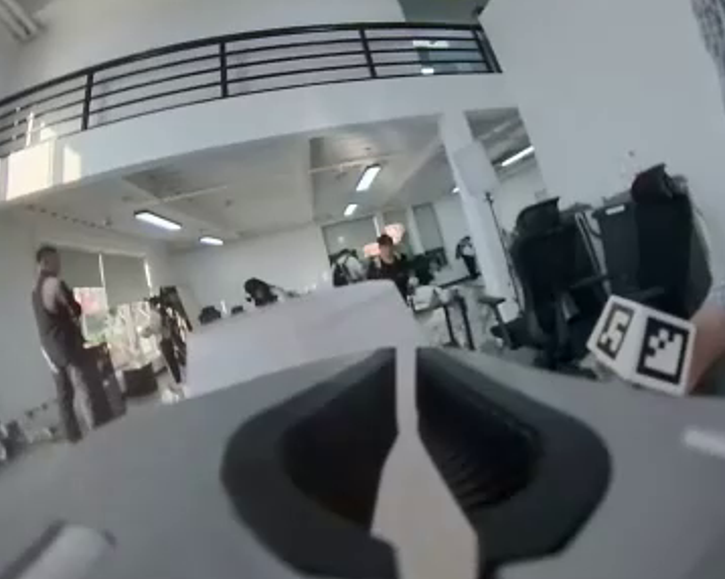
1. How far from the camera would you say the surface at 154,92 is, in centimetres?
217.3 cm
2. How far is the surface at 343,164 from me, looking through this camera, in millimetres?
3551 mm
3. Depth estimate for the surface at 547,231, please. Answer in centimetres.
137.3 cm
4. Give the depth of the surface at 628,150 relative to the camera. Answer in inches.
59.8 in
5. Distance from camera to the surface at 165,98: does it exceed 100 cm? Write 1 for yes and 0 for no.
1
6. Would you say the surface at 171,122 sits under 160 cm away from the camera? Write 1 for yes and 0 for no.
0
